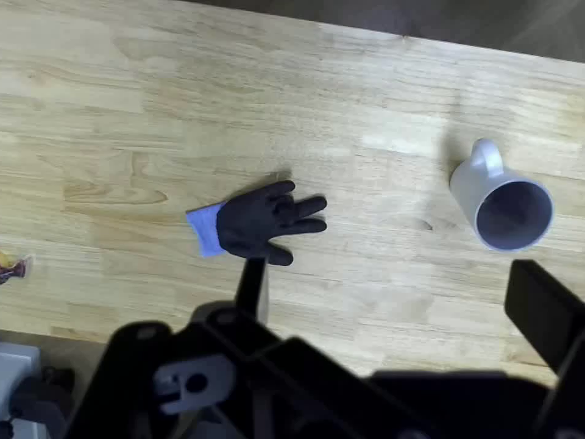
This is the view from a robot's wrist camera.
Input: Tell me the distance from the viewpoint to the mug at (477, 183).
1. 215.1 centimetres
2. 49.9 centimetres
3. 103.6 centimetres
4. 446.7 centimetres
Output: 2
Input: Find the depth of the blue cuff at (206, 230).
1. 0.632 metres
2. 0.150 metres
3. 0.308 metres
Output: 1
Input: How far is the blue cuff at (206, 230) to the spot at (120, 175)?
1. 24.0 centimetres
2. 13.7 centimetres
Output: 2
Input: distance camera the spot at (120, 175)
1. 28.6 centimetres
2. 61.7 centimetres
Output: 2
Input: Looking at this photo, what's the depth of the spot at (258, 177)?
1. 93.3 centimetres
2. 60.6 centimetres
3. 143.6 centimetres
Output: 2
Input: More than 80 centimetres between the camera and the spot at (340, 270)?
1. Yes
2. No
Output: 2
